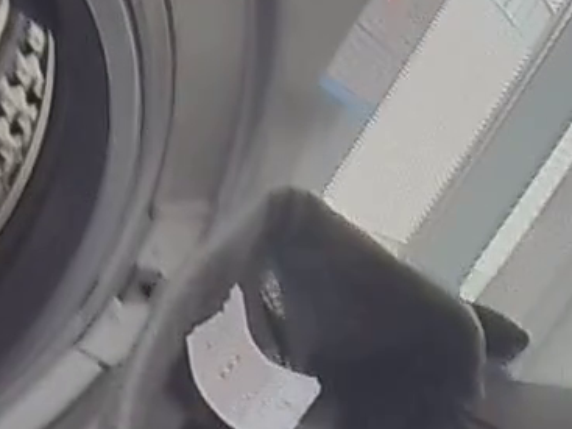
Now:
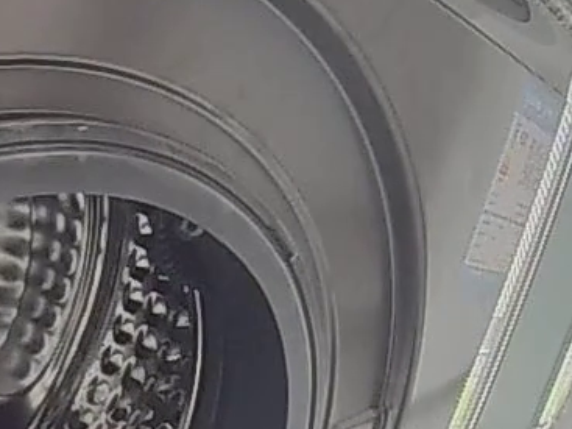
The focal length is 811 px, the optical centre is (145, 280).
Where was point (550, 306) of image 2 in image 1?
[462, 230]
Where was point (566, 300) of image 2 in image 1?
[479, 228]
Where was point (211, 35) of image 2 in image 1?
out of view
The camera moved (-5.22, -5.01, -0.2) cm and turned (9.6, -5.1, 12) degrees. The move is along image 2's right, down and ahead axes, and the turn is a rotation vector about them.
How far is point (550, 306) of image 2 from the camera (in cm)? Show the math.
Same point in image 1: (462, 230)
Lens distortion: too large to triangulate
Estimated depth: about 197.4 cm
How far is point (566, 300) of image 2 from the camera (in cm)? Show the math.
Same point in image 1: (479, 228)
Lens distortion: too large to triangulate
Estimated depth: about 197.3 cm
